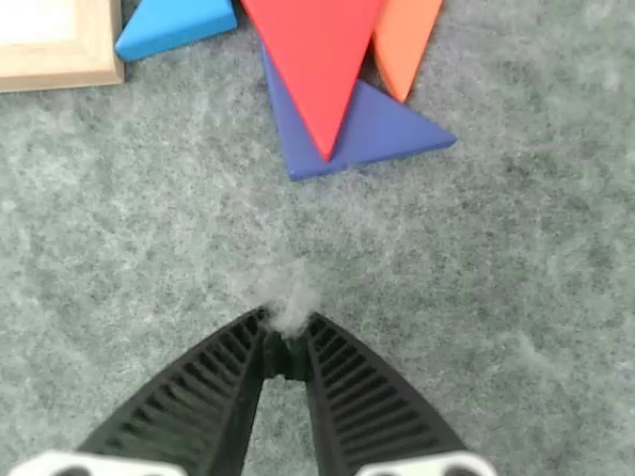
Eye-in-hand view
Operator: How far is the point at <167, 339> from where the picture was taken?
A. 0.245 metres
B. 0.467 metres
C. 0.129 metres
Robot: C. 0.129 metres
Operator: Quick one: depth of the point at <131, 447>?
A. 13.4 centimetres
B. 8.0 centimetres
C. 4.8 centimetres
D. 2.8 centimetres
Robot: B. 8.0 centimetres
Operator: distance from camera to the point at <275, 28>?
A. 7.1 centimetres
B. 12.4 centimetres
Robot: B. 12.4 centimetres
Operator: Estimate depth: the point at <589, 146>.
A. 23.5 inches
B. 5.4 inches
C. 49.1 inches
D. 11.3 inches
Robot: B. 5.4 inches
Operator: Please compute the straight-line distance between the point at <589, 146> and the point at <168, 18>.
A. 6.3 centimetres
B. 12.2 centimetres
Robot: B. 12.2 centimetres
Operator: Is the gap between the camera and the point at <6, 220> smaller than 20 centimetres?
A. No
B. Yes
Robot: B. Yes
